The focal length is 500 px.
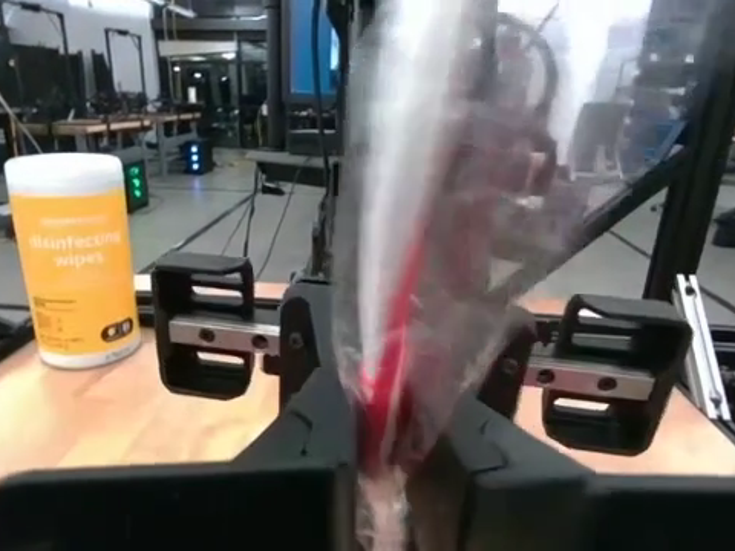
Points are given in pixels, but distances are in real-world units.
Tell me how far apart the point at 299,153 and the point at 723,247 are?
13.493 feet

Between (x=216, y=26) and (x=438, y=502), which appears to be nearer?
(x=438, y=502)

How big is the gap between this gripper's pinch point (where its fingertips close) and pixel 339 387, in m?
0.027

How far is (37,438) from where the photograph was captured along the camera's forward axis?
0.394m

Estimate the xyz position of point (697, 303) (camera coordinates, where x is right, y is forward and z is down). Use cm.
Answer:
(34.3, 54.1, 3.0)

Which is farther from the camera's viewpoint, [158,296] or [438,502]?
[158,296]

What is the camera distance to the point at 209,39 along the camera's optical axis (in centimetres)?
523.6

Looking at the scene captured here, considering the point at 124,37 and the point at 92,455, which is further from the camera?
the point at 124,37

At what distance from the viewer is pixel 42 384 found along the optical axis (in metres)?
0.466

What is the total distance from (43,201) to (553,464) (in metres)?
0.504

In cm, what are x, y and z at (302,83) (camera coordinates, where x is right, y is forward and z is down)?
(-14.0, 104.7, -40.8)

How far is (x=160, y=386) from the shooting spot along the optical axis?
480mm

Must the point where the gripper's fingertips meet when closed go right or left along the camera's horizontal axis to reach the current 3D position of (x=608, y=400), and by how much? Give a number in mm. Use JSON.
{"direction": "right", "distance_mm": 83}

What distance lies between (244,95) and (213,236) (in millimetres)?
2358

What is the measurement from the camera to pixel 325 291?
0.521ft

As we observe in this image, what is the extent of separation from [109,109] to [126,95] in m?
0.251

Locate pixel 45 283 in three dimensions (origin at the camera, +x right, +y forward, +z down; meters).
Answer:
(-0.318, 0.464, 0.008)

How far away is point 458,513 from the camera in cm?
6.6

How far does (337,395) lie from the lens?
3.19 inches

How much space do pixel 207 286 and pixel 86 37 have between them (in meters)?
5.793

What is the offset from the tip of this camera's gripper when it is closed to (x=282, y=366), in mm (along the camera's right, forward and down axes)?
(-31, 57, 11)

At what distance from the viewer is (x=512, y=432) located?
7.0 cm

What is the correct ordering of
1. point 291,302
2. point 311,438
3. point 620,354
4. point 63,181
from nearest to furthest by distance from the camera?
point 311,438 → point 291,302 → point 620,354 → point 63,181

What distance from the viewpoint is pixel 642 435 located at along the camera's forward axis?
18.1 cm

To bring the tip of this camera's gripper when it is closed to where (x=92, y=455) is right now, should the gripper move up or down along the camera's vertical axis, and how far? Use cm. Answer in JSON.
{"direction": "down", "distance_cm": 12.5}

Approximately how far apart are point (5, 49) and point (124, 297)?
442.9cm

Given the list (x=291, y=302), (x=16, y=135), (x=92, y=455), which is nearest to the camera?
(x=291, y=302)
